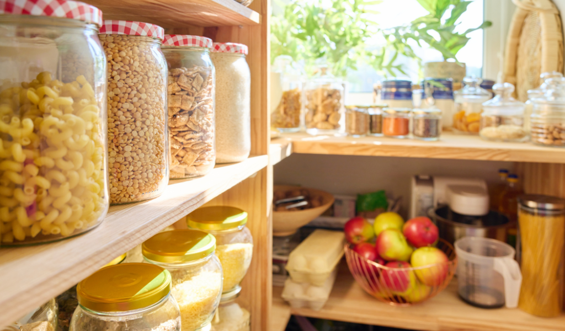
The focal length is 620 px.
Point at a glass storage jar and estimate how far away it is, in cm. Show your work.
Pixel: (136, 110)
Edges: (133, 22), (139, 199)
Apparent size = sqrt((139 - 133)**2 + (199 - 22)**2) = 177 px
Real size ~ 22.2 cm
Distance = focal length * real size / apparent size = 620 * 22.2 / 177 = 77.8 cm
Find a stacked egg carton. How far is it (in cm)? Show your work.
Pixel: (313, 269)
Edges: (297, 307), (330, 231)
Apparent size = sqrt((330 - 297)**2 + (307 - 231)**2) = 83 px
Real size ~ 20.2 cm
Distance = focal length * real size / apparent size = 620 * 20.2 / 83 = 150.9 cm
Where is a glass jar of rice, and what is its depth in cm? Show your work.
Pixel: (232, 102)
Edges: (230, 42), (234, 161)
Apparent size = sqrt((234 - 230)**2 + (161 - 42)**2) = 119 px
Real size ~ 19.8 cm
Distance = focal length * real size / apparent size = 620 * 19.8 / 119 = 103.2 cm
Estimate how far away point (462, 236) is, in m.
1.601
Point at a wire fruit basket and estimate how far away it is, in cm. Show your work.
Pixel: (402, 277)
Edges: (353, 277), (452, 277)
Apparent size = 452 - 353 = 99 px
Real size ~ 23.4 cm
Distance = focal length * real size / apparent size = 620 * 23.4 / 99 = 146.5 cm
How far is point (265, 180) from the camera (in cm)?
119.0
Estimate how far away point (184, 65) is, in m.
0.890
